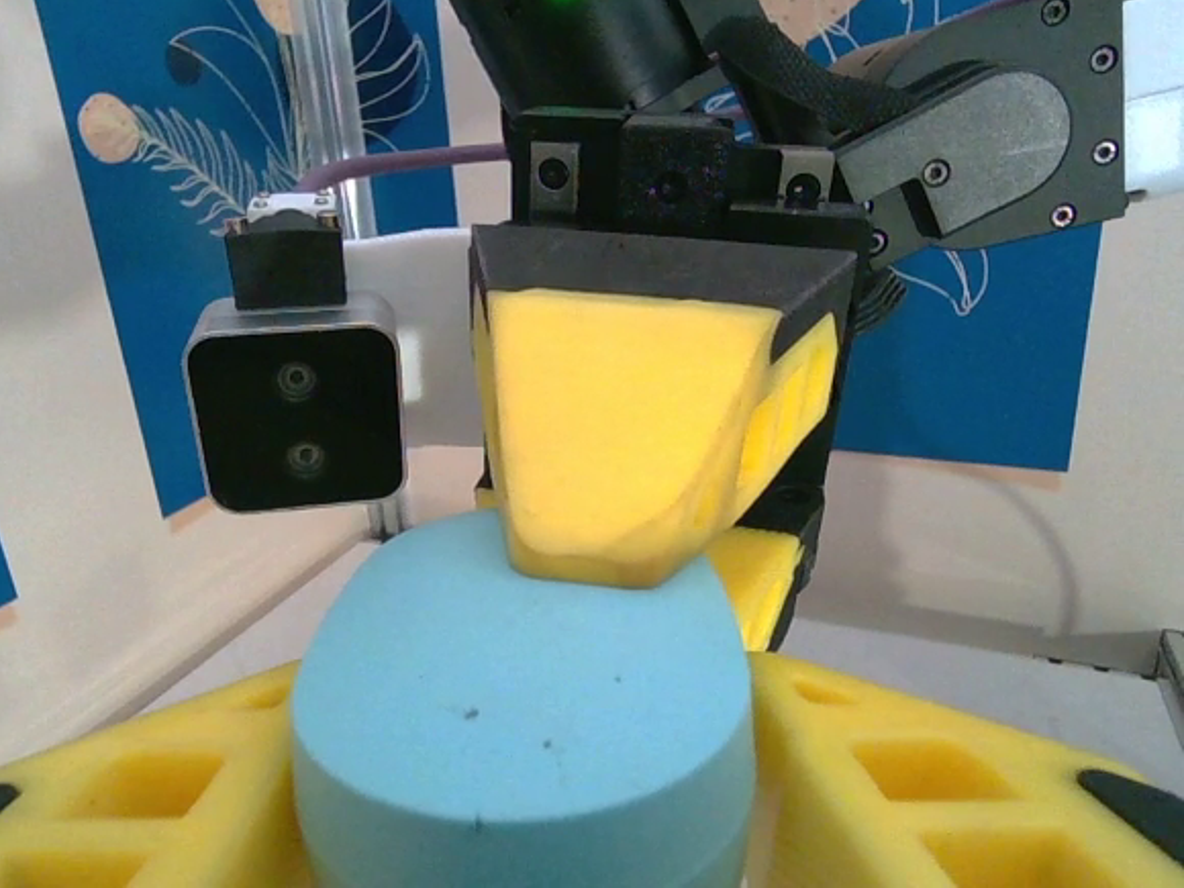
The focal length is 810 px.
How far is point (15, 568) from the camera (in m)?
0.554
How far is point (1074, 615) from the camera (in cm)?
64.4
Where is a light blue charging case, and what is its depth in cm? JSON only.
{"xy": [505, 729], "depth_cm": 6.2}
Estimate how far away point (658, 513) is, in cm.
7.9
